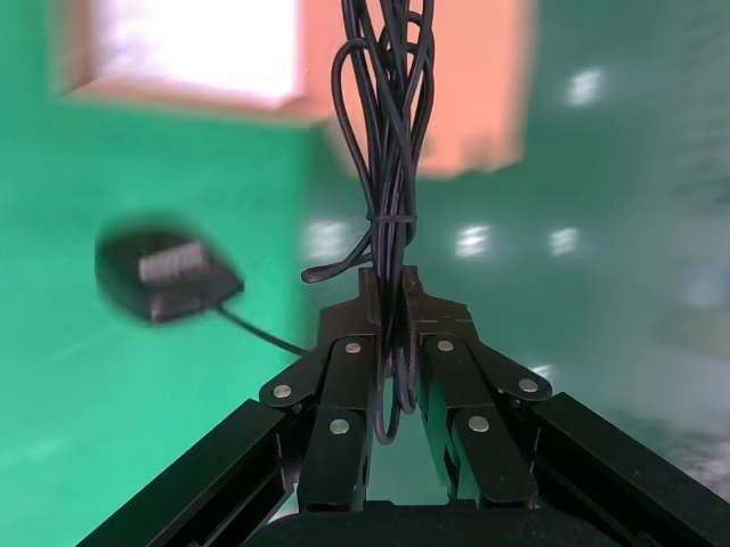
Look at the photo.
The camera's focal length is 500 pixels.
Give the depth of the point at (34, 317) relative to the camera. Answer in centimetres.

32.3

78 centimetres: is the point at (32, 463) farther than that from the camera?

No.

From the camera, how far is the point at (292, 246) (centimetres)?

43.1

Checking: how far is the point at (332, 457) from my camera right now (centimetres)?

8.2

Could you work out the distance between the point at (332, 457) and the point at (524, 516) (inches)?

1.2

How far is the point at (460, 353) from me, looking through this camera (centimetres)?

11.1

